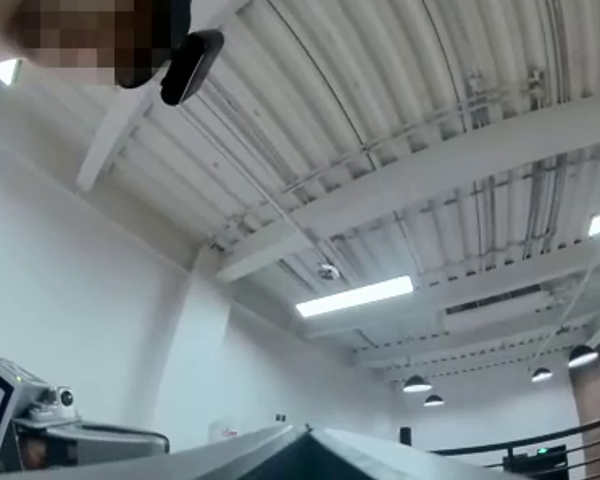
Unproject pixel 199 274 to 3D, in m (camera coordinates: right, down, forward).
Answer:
(-1.068, 0.336, 2.465)

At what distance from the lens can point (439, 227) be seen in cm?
234.3

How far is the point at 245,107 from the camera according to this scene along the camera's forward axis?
1.728m

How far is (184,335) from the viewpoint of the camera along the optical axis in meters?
2.010

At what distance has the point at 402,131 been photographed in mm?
1750

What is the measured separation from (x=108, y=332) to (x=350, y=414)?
171.61 inches

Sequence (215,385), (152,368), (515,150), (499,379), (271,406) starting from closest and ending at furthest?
(515,150) < (152,368) < (215,385) < (271,406) < (499,379)

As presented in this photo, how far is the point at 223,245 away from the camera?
2.790 metres

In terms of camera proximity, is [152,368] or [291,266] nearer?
[152,368]

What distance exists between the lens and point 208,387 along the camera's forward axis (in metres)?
1.950

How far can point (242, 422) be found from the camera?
2.089 metres

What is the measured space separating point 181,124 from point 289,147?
87.3 centimetres

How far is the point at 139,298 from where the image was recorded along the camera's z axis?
2.052 m

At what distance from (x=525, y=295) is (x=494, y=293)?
572mm

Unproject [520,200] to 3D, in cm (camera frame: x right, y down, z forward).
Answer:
(212.9, -50.7, 194.4)

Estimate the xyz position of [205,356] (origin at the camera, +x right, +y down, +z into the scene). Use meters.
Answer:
(-0.931, 1.091, 2.078)

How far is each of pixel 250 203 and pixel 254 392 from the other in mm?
2214

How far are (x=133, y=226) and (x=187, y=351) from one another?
1366mm

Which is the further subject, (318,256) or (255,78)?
(318,256)

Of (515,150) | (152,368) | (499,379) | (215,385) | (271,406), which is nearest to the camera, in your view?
(515,150)

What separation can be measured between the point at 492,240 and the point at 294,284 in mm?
2513

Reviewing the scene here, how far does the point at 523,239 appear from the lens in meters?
2.259

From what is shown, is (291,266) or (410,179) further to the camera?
(291,266)
